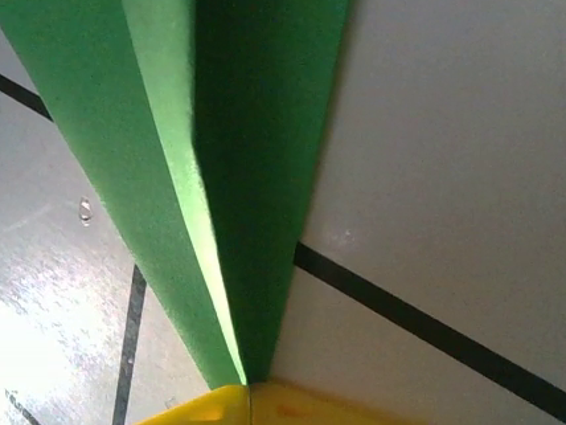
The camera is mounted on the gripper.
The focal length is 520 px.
I'd like to know which is nearer the camera: pixel (409,15) or pixel (24,61). Pixel (409,15).
Tell me how far into the scene pixel (41,35) sits, measured from the camera. 9.7 centimetres.
What's the z-distance of pixel (177,137) from the camera? 8.1 centimetres.
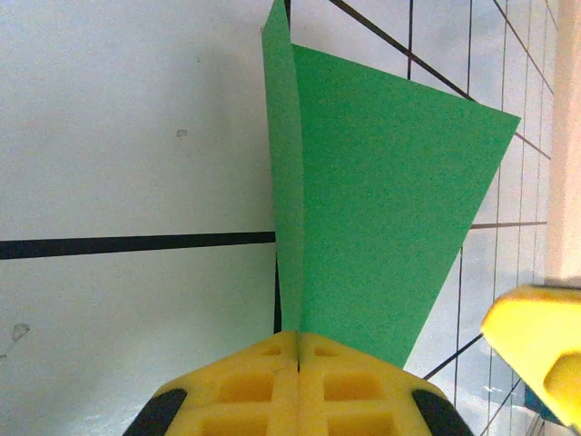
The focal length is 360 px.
I'd like to know which is nearer the camera: pixel (193,139) or pixel (54,80). Pixel (54,80).
Tell me how far into the scene pixel (275,367) sits, measured from the camera. 7.2 centimetres.
What's the z-distance of pixel (161,59) from the camera? 9.8 centimetres.
